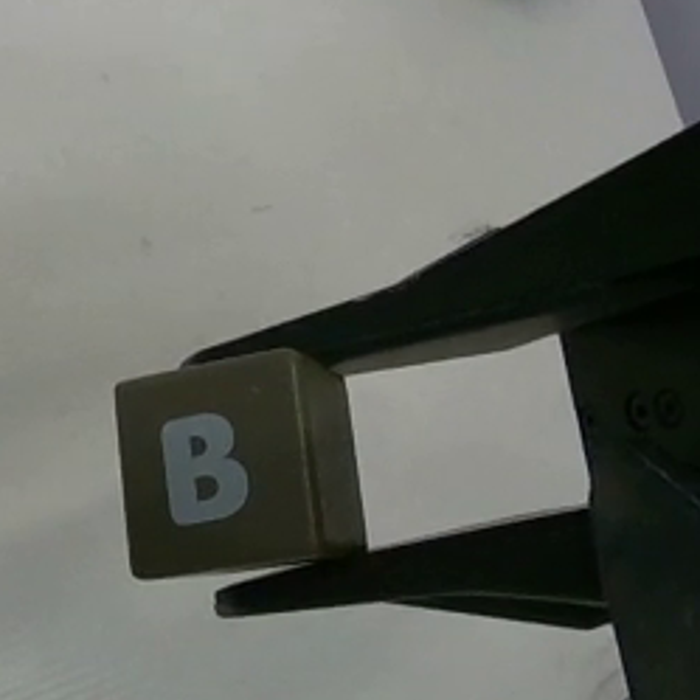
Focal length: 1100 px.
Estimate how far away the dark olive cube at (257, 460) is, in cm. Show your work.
Real size ≈ 3.4 cm
Opposite edges: (121, 475), (353, 451)
Apparent size = sqrt((353 - 121)^2 + (475 - 451)^2) = 233 px
Distance from the camera = focal length * real size / apparent size = 1100 * 3.4 / 233 = 16.1 cm
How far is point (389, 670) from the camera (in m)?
0.432
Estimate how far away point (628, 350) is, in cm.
20.0
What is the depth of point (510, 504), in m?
0.511
